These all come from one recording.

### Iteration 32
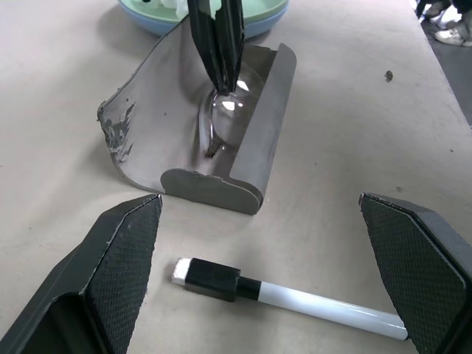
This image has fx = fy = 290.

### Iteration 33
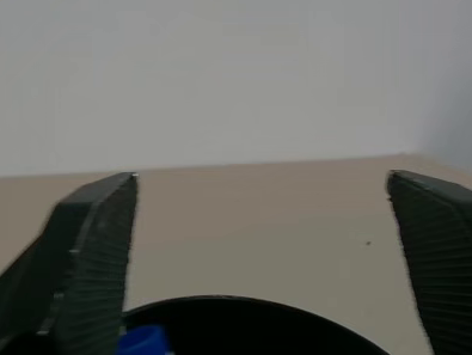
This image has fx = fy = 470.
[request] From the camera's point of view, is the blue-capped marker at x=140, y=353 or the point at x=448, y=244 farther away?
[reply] the blue-capped marker at x=140, y=353
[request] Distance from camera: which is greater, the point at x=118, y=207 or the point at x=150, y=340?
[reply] the point at x=150, y=340
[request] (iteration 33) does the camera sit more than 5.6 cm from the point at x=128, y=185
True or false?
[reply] true
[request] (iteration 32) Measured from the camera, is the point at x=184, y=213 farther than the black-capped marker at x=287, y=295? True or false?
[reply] true
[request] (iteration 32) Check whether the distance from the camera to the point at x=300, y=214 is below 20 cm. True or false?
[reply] true
